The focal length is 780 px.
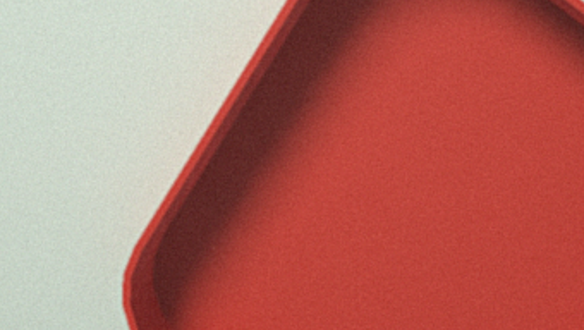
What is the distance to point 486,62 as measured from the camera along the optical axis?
23.0cm

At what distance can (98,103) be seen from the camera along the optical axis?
0.255m

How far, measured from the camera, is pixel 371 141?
24.0 cm

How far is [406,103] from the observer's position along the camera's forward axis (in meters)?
0.236

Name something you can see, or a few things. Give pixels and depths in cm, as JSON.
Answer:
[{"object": "tray", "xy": [454, 226], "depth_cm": 23.9}]

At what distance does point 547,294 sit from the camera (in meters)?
0.238

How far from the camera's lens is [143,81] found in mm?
252

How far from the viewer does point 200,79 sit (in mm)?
249
